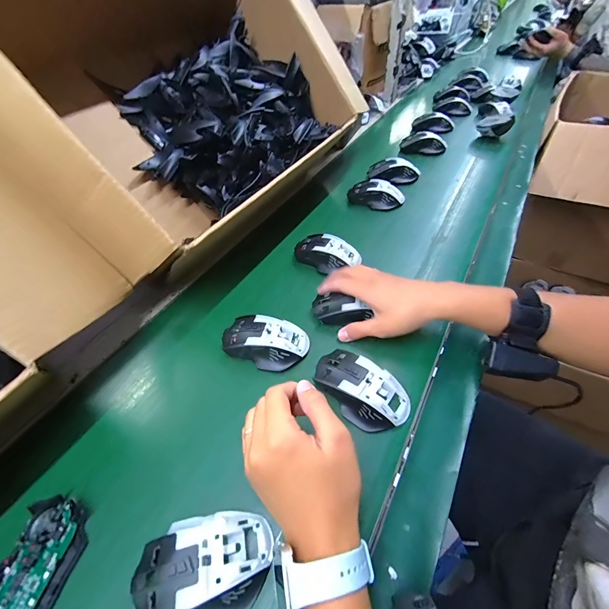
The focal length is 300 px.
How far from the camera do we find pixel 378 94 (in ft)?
3.40

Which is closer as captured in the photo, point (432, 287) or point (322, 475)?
point (322, 475)

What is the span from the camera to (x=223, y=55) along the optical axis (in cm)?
60.3

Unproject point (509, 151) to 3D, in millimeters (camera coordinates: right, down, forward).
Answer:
(514, -383, 746)

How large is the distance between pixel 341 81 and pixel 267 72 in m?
0.22

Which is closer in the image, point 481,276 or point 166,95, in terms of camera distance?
point 481,276

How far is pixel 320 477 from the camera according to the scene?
22.0 cm

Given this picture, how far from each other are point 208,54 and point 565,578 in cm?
94.8

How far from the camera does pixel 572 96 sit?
97.2 centimetres

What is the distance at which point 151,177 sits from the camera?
1.777 ft

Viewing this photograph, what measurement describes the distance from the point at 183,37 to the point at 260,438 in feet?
2.62

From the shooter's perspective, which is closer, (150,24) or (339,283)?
(339,283)

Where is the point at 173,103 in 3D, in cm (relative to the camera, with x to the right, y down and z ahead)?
(-25.4, -38.7, 57.5)

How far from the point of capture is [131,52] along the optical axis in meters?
0.59

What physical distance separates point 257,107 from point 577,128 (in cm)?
73.3

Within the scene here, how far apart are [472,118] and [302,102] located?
60.6cm

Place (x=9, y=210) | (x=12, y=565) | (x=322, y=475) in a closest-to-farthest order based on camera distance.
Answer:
(x=322, y=475) < (x=12, y=565) < (x=9, y=210)

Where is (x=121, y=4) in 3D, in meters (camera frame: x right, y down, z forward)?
(-0.333, -0.546, 0.543)

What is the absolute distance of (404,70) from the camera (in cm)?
116.8

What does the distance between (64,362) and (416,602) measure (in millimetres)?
489

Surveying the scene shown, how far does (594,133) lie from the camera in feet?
2.23

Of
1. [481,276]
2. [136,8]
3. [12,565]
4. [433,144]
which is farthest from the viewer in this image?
[433,144]

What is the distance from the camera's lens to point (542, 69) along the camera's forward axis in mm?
1332
